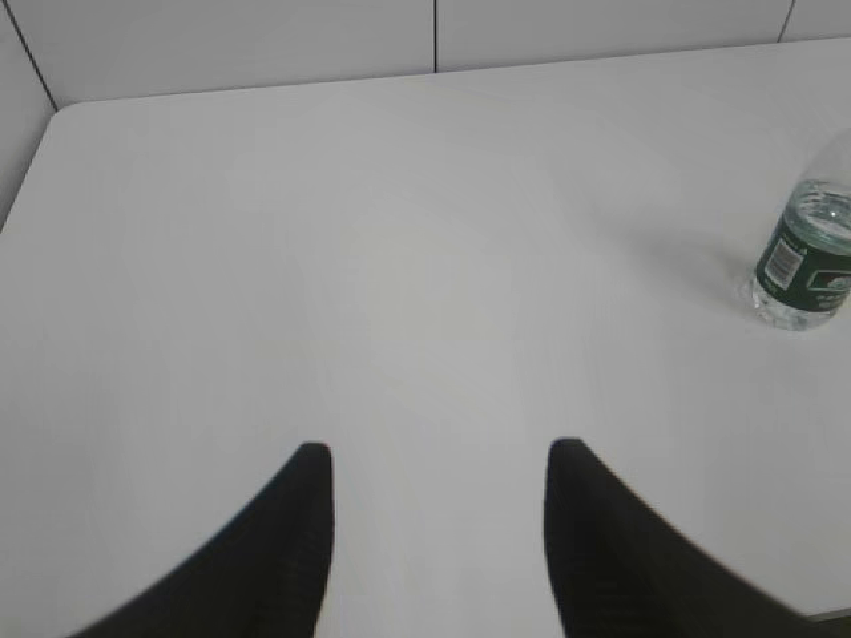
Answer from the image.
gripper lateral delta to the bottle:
24.0 cm to the right.
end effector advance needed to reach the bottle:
30.7 cm.
